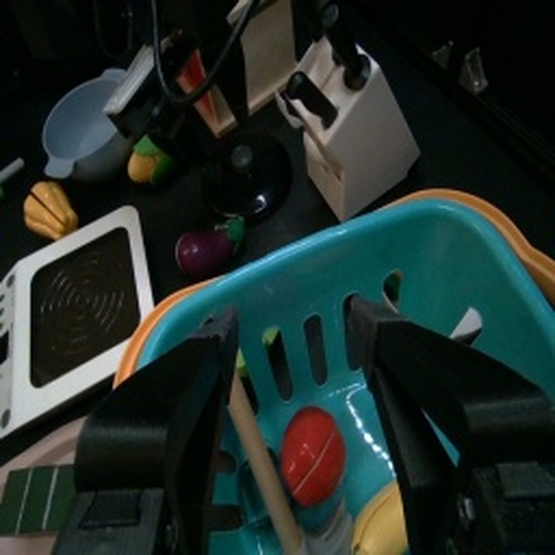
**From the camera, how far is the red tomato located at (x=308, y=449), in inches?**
8.9 inches

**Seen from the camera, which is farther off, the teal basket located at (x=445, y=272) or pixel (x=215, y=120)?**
pixel (x=215, y=120)

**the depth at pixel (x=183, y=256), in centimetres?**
33.0 centimetres

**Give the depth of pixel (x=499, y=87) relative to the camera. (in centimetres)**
36.3 centimetres

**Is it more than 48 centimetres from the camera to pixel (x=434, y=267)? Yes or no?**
no

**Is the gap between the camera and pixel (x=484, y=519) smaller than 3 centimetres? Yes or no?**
no

